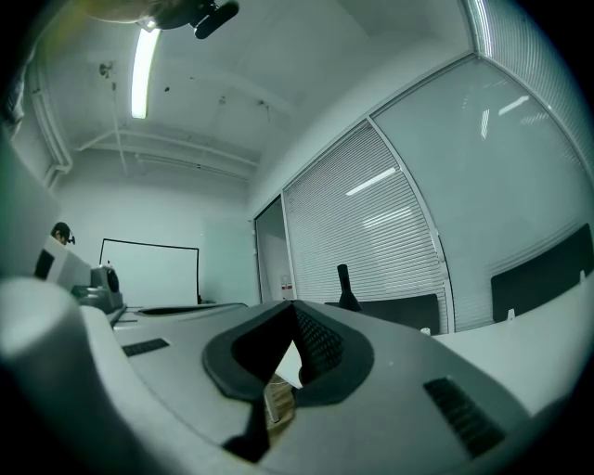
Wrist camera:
> Distance of the point at (330, 258) from the lens (m)?
1.1
> How far back from the lens is the point at (351, 160) (m)?
1.0
> In this picture, how far from the camera is the point at (320, 286) (m)?
1.2
